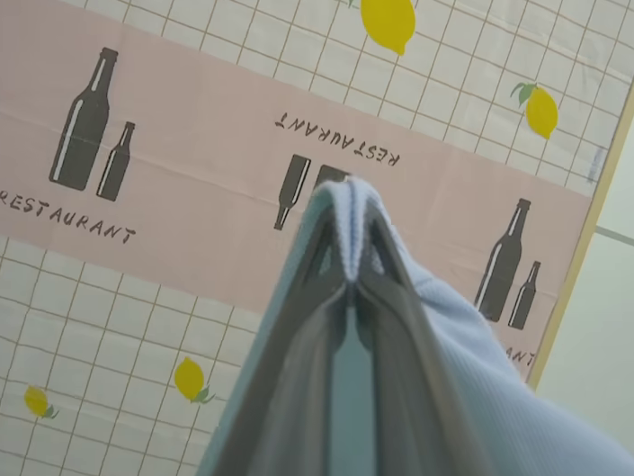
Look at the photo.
What depth would a depth sensor at the camera report for the lemon-and-bottle printed backdrop near (29, 150) in millimeters? Tell me briefly.
551 mm.
Quick one: depth of pixel (393, 29) in millimeters? Tell me briefly.
Depth: 573 mm.
Given 300 mm, is pixel (197, 121) nearer the camera than that? Answer yes or no.
No.
